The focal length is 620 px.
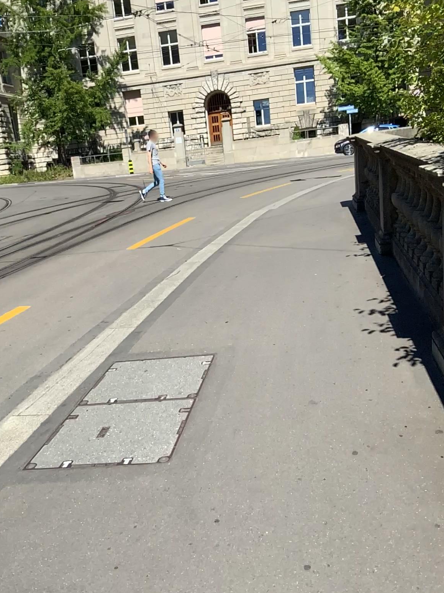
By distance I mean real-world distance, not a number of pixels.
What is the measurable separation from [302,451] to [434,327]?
1550 millimetres

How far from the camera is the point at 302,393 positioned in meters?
3.21

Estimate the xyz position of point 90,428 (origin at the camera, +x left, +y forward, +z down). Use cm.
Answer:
(69, 319, 69)

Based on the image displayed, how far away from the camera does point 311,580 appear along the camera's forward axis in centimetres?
187

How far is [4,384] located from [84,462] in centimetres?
156

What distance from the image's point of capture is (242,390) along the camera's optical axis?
3.35 metres

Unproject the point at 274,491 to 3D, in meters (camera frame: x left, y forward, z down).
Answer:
(-0.20, 2.37, 0.76)

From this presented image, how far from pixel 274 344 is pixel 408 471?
1654mm

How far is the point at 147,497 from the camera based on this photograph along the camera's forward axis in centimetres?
245

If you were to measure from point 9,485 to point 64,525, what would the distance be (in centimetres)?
50

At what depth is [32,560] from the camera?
2.14 meters

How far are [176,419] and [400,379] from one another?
1.19 meters

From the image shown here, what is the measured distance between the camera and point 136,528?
2251mm

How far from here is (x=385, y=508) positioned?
218cm

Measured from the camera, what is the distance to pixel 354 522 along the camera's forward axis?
2123mm

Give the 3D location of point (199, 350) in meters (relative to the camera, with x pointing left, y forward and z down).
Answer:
(0.15, 4.05, 0.36)

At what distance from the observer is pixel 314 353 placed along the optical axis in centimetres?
373
